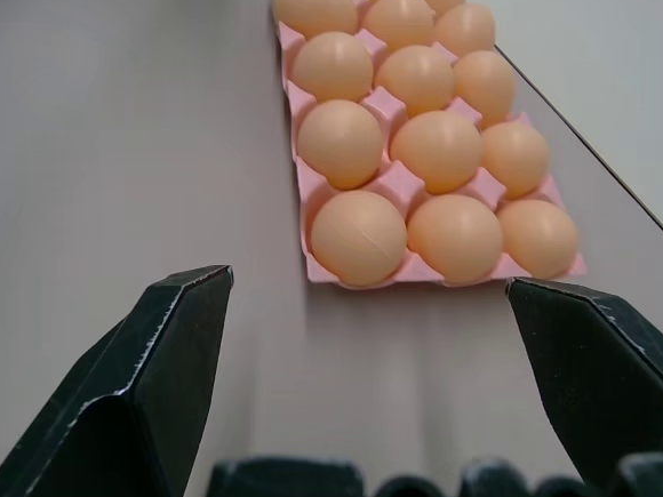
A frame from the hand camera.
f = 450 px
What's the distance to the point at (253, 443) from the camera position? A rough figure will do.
about 16 cm
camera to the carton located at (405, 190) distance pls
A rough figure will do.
about 20 cm
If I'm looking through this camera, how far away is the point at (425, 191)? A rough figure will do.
about 21 cm
